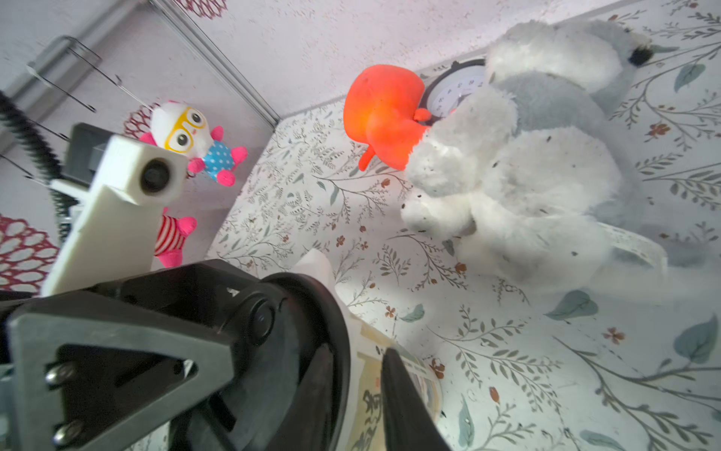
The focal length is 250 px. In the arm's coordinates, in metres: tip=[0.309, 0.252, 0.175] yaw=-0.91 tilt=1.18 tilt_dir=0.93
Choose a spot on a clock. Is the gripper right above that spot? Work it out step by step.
Clock: at (455, 93)
Where the gripper would land: (368, 367)
Gap right in the image ≈ 0.071 m
Gap up in the image ≈ 0.327 m
Image right, in the arm's axes = (cos(yaw), sin(yaw)) = (cos(-0.91), sin(-0.91)) = (0.614, -0.790)
Image up, in the arm's axes = (-sin(yaw), cos(yaw)) = (0.790, 0.614)
Move = gap right × image right + gap up × image up = 0.071 × (0.614, -0.790) + 0.327 × (0.790, 0.614) = (0.302, 0.145) m
Goal = tip + move = (0.309, 0.252) + (0.302, 0.145) = (0.611, 0.397) m
Length of the move = √(0.302² + 0.145²) = 0.335 m
Lined up (within 0.02 m)? 0.335 ≥ 0.02, so no
